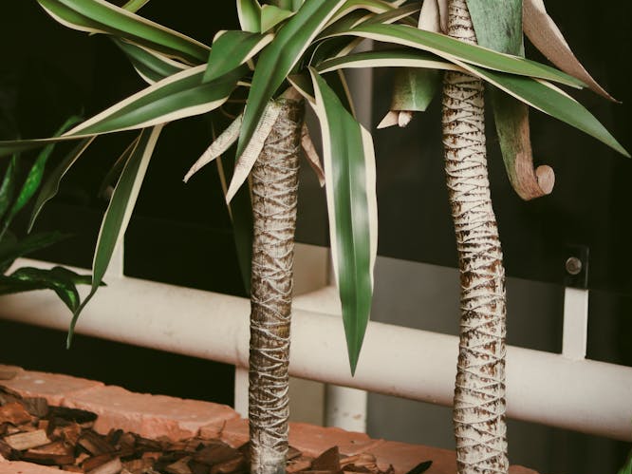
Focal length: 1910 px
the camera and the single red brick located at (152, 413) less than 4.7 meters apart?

Yep.

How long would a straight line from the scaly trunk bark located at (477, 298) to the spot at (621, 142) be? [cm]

42.5 centimeters.

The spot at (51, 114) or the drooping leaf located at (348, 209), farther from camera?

The spot at (51, 114).

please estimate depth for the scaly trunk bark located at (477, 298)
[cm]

203.6 centimeters.

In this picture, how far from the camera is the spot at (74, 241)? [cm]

301.8 centimeters.

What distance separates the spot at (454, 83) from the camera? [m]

2.040 meters.

